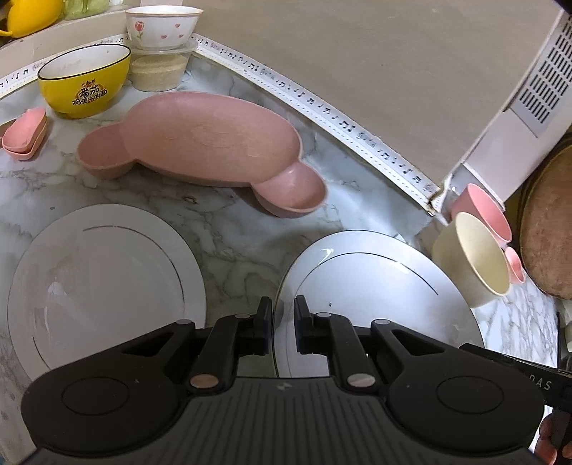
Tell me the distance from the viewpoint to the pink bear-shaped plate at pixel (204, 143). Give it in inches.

10.9in

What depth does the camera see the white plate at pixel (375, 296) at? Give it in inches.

8.3in

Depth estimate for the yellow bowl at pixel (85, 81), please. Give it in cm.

19.3cm

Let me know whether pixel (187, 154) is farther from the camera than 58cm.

No

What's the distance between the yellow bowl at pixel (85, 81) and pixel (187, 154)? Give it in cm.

15.6cm

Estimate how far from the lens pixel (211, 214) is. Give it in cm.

23.0cm

